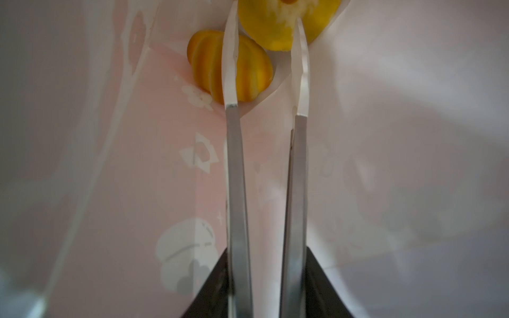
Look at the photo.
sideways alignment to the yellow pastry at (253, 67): left by 1.1 cm
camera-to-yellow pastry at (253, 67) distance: 18.5 cm
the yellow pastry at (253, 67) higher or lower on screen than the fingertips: higher
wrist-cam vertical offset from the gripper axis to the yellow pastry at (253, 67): up by 7.9 cm
